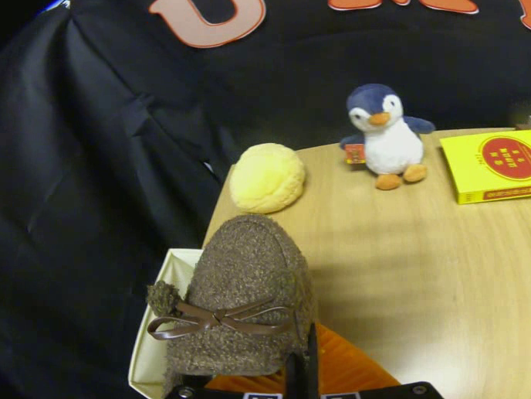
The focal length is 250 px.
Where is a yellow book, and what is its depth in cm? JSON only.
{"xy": [505, 164], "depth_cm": 36.7}
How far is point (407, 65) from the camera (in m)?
0.46
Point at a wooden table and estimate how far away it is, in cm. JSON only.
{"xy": [466, 283], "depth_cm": 33.2}
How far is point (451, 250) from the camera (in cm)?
37.2
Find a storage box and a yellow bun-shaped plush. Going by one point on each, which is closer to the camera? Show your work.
Storage box: pixel (150, 364), depth ≈ 26.6 cm
Yellow bun-shaped plush: pixel (267, 178), depth ≈ 47.2 cm
Comparison: 26.6 < 47.2
Closer to the camera: storage box
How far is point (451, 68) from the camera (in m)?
0.42
